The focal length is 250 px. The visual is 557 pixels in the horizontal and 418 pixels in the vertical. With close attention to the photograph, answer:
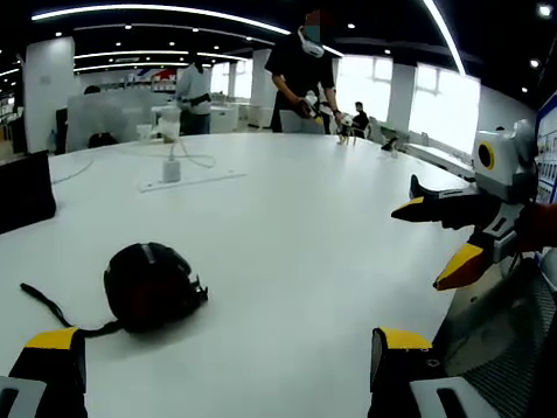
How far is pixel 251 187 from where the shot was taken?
60.7 cm

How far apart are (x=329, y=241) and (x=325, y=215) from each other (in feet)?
0.33

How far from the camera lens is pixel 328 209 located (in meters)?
0.56

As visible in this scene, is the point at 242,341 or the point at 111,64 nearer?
the point at 242,341

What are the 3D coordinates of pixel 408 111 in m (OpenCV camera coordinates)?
(2.920, -2.105, 4.584)

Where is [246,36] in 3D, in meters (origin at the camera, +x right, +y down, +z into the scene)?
(-0.563, -4.173, 4.893)

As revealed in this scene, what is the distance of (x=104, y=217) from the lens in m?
0.38

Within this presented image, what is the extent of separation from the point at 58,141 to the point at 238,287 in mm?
5445

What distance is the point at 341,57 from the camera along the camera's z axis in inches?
214.56

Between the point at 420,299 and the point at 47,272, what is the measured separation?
0.56 metres

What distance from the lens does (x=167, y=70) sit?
5332mm

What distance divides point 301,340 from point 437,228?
53.4cm

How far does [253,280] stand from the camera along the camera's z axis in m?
0.31

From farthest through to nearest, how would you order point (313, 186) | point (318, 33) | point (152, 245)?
1. point (318, 33)
2. point (313, 186)
3. point (152, 245)

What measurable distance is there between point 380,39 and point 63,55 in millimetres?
7000

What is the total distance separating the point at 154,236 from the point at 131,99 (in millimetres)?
1016

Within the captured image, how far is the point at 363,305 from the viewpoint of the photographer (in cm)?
29.9

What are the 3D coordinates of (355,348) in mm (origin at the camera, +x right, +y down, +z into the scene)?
(93, 152, 235)

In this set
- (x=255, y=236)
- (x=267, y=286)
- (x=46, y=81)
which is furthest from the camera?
(x=46, y=81)

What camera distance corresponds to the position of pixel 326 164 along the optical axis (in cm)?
95.3

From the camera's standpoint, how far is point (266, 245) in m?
0.39

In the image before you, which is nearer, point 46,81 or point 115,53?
point 46,81

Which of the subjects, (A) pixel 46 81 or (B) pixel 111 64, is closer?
(A) pixel 46 81
